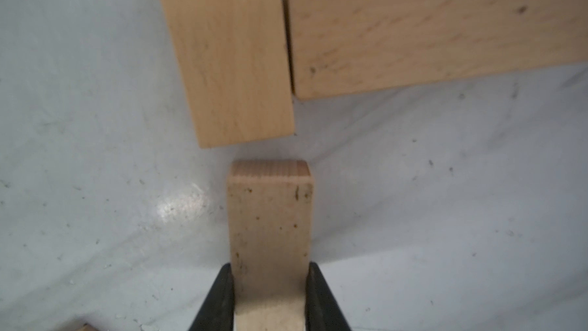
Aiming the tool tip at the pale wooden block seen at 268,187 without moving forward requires 0.1 cm to the left and 4.6 cm up.
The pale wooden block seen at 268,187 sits 7.1 cm from the camera.
